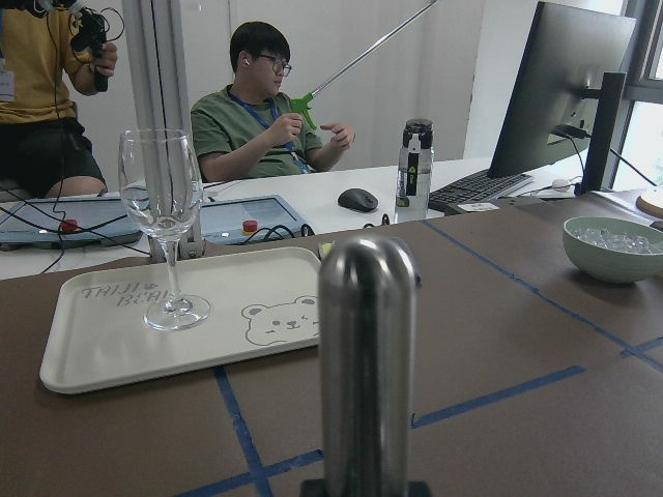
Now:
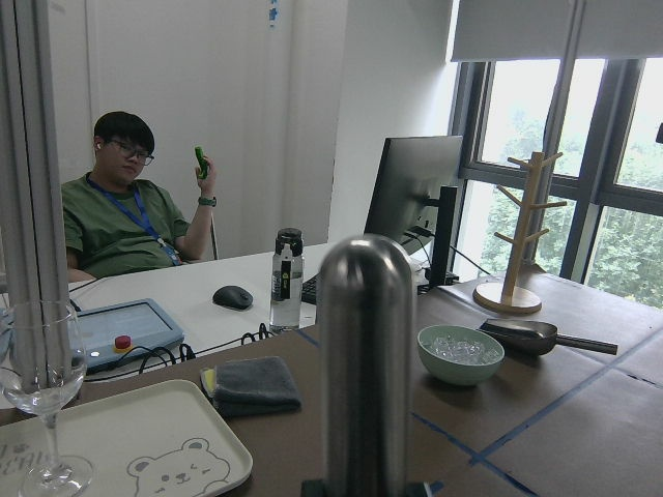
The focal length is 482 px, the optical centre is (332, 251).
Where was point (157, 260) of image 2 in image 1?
[290, 171]
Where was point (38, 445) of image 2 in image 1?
[165, 285]
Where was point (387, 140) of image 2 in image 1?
[539, 5]
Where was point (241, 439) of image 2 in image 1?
hidden
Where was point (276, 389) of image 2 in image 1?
hidden
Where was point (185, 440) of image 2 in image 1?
[299, 296]
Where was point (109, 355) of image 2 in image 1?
[237, 237]
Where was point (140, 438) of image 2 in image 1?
[256, 290]
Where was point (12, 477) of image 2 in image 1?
[140, 306]
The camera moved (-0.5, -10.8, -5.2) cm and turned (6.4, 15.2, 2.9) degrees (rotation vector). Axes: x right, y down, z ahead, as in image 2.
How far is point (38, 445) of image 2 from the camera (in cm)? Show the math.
Match in image 1: (165, 285)
Lens distortion: small
With the camera's turn undone = (165, 285) rotated by (-6.4, -15.2, -2.9) degrees = (2, 363)
Parallax in y = 363 - 445 = -82 px
Pixels from centre = 363 - 251 = 112 px
Depth = (focal length * move down - pixels from centre * move ahead) / parallax = (482 * (-10.8) - 112 * (-5.2)) / (-82) = (-5205.6 - (-582.4)) / (-82) = -4623.2 / (-82) = 56.4 cm
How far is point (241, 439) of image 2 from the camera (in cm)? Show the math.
Match in image 1: hidden, so can't triangulate
Depth by eye: about 59.7 cm
